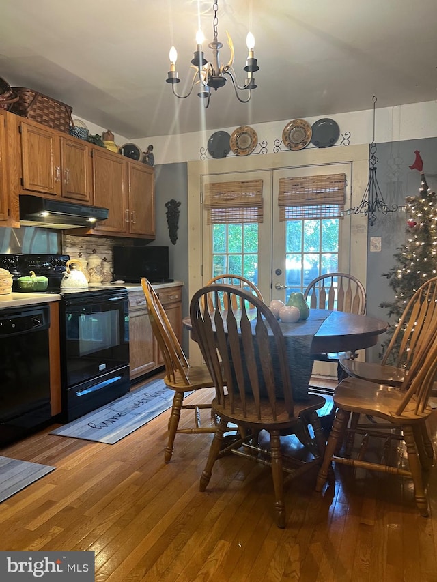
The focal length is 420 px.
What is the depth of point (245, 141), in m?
4.336
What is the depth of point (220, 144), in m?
4.453
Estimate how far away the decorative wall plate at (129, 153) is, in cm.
444.9
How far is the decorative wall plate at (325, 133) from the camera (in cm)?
401.6
